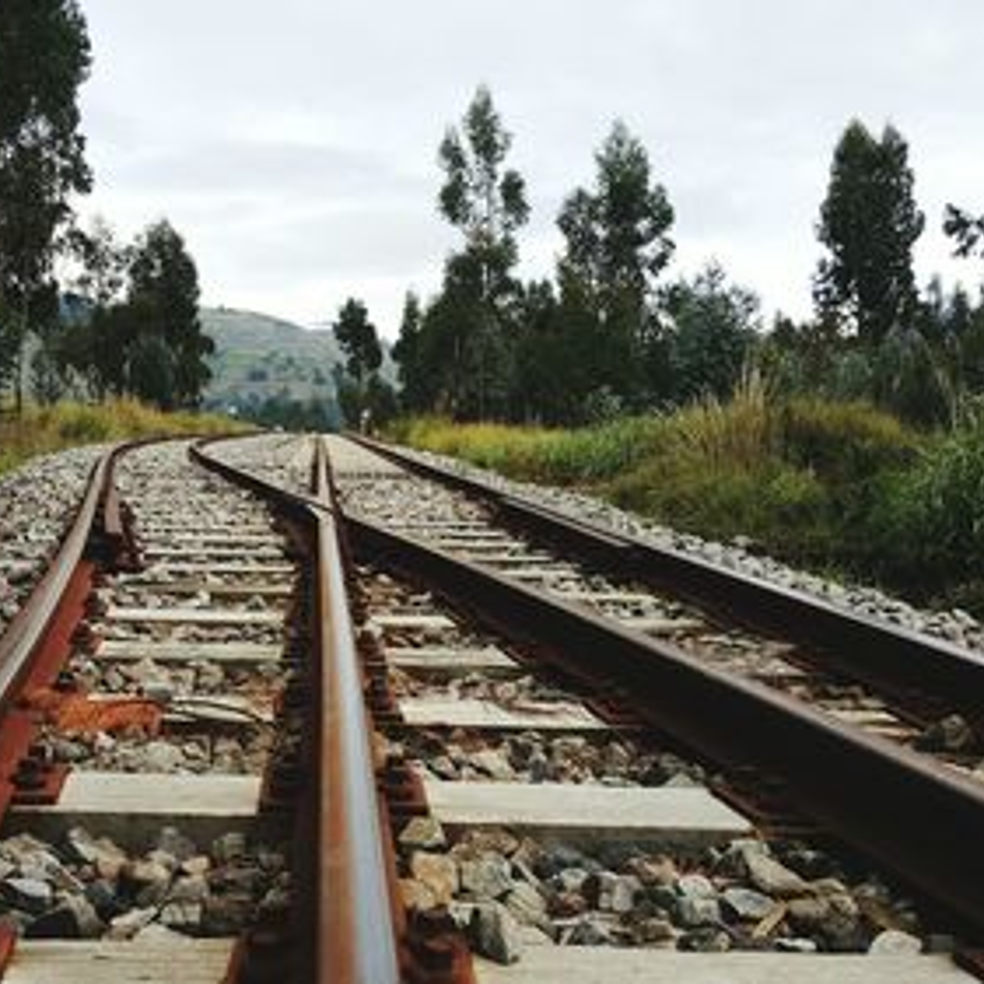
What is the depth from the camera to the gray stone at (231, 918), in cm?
175.4
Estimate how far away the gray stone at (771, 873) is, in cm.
194.8
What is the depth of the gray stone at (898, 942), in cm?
169.6
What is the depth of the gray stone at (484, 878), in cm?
189.4
